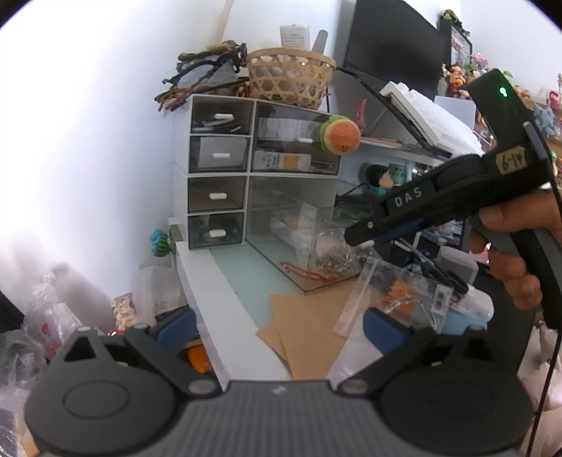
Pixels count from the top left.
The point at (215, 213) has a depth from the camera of 30.7 cm.
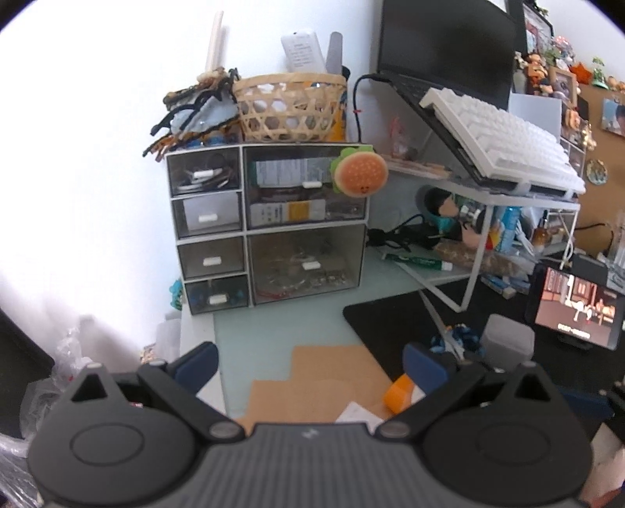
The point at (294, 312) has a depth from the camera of 33.7 cm.
